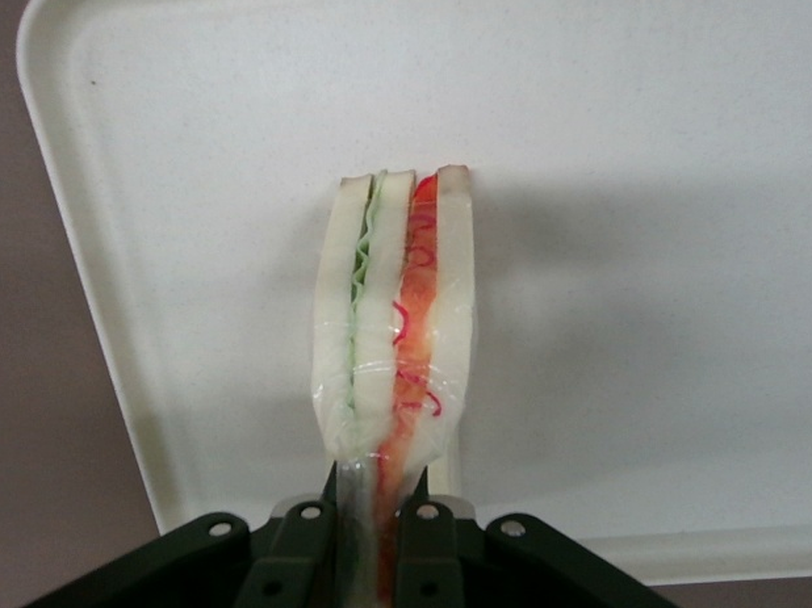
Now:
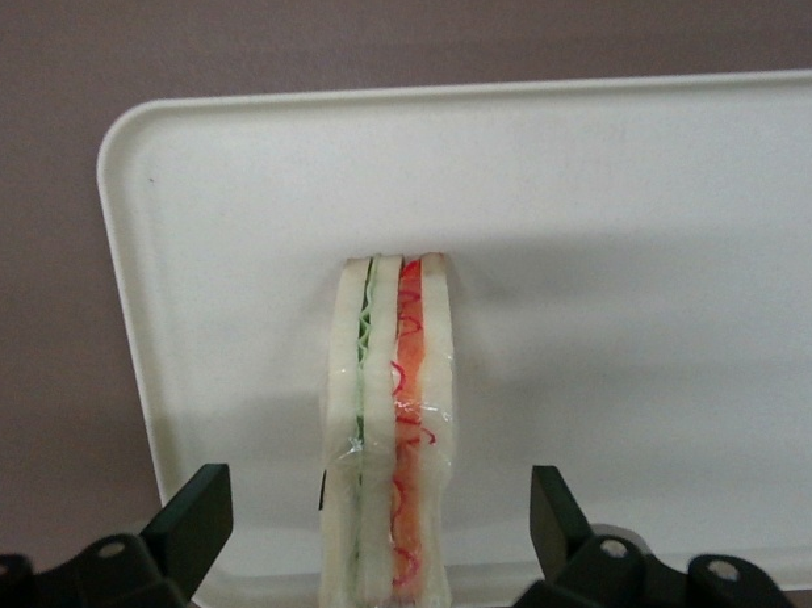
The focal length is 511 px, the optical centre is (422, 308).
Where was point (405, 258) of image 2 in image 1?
[417, 173]
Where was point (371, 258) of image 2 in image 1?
[372, 175]
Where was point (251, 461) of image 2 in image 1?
[244, 430]
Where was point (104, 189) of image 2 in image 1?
[31, 93]
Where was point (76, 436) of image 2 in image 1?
[40, 405]
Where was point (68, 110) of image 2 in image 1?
out of view
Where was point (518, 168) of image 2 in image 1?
[562, 45]
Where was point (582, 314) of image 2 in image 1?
[645, 239]
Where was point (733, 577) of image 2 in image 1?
on the gripper
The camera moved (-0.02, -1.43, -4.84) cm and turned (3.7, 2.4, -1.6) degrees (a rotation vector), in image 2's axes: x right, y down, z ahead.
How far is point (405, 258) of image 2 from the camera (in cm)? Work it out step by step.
Match in image 1: (417, 173)
Lens distortion: small
Corrected for the turn = (417, 173) rotated by (-3.7, -2.4, 1.6) degrees = (399, 207)
Shift in y = 207 - 258 = -51 px
Pixels from centre = 207 - 308 = -101 px
Depth = (focal length × move down - pixels from centre × move ahead) / shift = (511 × (-1.43) - (-101) × (-4.84)) / (-51) = (-730.73 - 488.84) / (-51) = -1219.57 / (-51) = 23.9 cm
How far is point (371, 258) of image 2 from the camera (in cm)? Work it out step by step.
Match in image 1: (372, 175)
Lens distortion: small
Corrected for the turn = (372, 175) rotated by (-3.7, -2.4, 1.6) degrees = (354, 208)
Shift in y = 208 - 258 = -50 px
Pixels from centre = 208 - 308 = -100 px
Depth = (focal length × move down - pixels from centre × move ahead) / shift = (511 × (-1.43) - (-100) × (-4.84)) / (-50) = (-730.73 - 484) / (-50) = -1214.73 / (-50) = 24.3 cm
